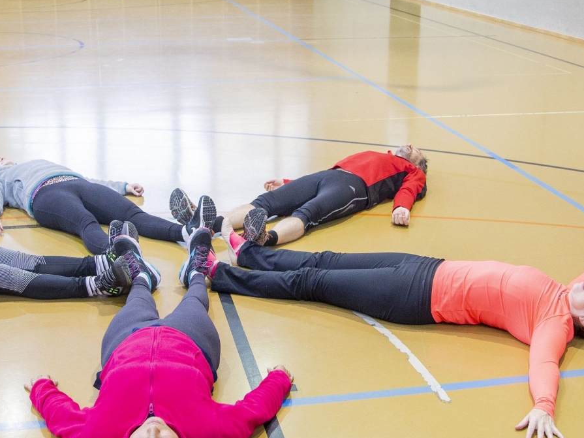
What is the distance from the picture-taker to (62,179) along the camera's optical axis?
13.6ft

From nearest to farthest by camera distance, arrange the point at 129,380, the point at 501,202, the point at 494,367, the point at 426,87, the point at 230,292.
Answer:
1. the point at 129,380
2. the point at 494,367
3. the point at 230,292
4. the point at 501,202
5. the point at 426,87

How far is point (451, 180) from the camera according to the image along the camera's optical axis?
4895mm

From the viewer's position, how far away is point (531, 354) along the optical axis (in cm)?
289

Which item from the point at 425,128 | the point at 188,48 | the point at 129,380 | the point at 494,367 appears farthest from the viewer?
the point at 188,48

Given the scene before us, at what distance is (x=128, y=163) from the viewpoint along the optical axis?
16.5ft

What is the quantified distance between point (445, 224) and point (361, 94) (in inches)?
115

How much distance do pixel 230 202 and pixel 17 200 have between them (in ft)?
3.60

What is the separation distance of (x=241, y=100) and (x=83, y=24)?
17.8 ft

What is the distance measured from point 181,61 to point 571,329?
616 cm

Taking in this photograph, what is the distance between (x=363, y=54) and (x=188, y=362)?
22.3 ft

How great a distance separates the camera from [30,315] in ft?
10.7

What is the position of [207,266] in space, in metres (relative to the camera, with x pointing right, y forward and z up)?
(-0.35, 3.46, -0.19)

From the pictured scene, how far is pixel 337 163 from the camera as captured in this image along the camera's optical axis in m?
4.60

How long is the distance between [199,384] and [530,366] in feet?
3.62

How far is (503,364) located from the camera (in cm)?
299

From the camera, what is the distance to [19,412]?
2.66 m

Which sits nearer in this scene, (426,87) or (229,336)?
(229,336)

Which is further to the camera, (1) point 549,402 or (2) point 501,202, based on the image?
(2) point 501,202

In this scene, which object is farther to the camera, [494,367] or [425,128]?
[425,128]

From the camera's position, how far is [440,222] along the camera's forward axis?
4272mm

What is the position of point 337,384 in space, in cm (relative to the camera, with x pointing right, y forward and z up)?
(15, 284, -54)

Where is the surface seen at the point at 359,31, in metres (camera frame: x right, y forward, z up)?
(0.85, 10.60, 2.39)
